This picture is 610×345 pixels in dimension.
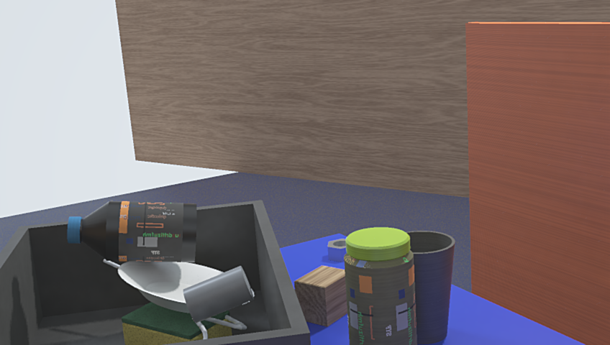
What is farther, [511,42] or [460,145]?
[460,145]

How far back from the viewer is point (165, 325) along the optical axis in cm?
80.7

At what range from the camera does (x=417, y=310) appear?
80.4 cm

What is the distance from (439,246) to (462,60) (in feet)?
12.28

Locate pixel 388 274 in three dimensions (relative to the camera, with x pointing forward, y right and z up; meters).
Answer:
(0.727, 0.080, -0.098)

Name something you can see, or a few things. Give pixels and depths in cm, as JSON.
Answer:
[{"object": "sponge", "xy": [168, 326], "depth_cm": 80.5}, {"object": "cylinder", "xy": [218, 294], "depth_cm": 73.8}]

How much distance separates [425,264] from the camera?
78.5cm

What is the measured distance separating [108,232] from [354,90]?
4170 mm

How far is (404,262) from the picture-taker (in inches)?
28.88

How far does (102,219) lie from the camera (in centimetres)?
84.0

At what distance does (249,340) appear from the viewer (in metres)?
0.58

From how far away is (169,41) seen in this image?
5.83m

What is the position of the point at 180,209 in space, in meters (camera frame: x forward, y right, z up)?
(0.861, -0.141, -0.042)

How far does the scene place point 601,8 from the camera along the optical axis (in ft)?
12.82

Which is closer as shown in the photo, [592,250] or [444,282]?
[444,282]

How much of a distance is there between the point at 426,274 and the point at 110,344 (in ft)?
1.20

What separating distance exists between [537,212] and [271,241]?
55.9 centimetres

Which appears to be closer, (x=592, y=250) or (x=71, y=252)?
(x=71, y=252)
